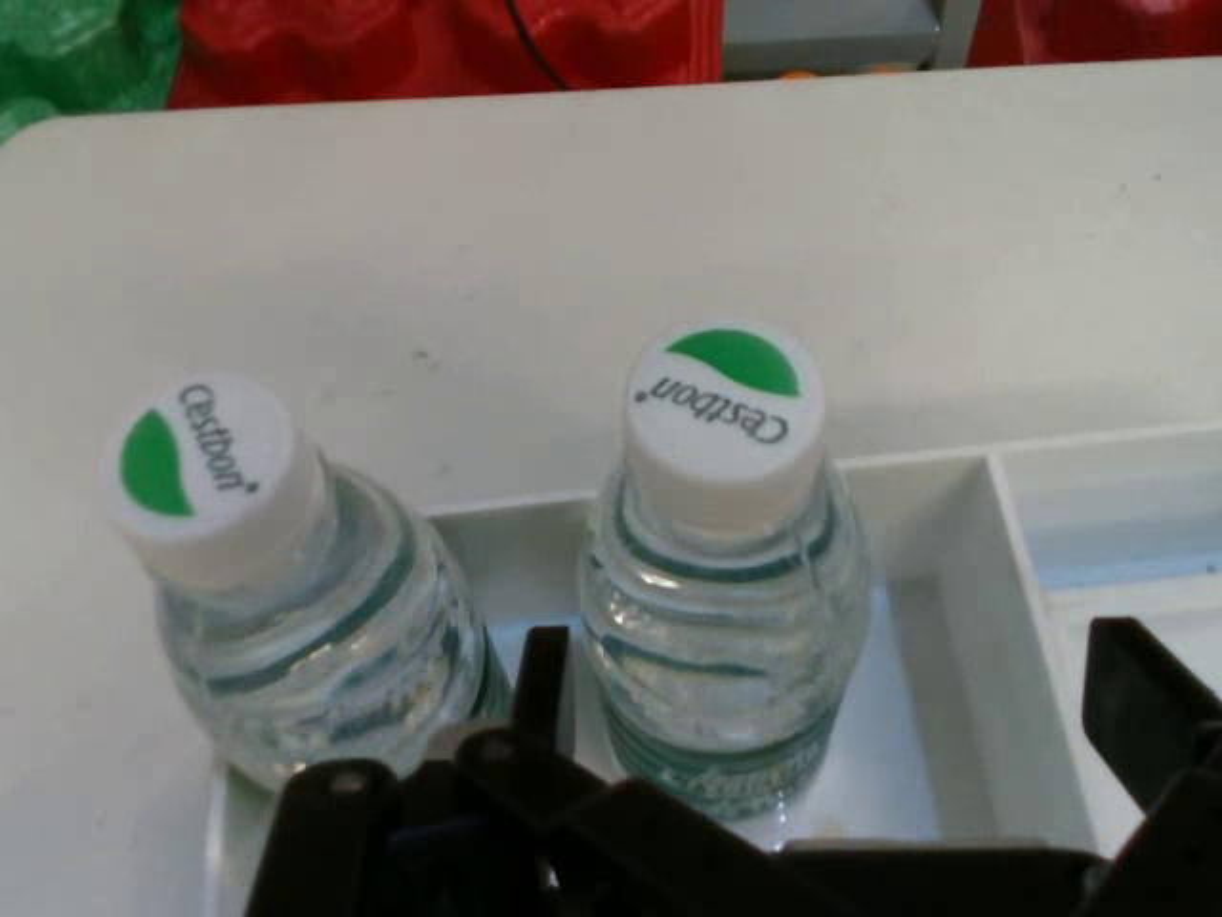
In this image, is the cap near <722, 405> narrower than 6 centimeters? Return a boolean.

true

